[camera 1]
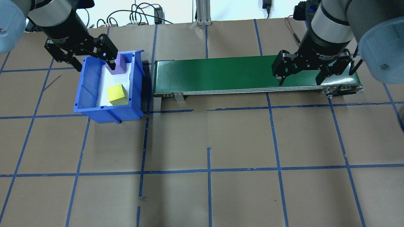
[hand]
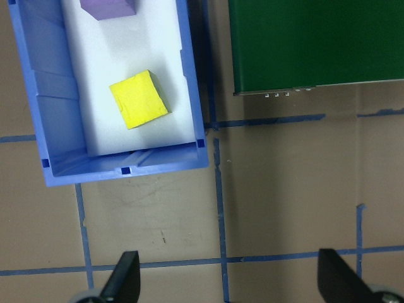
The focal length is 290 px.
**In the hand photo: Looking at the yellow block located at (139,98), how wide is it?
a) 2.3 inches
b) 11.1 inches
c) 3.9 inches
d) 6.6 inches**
a

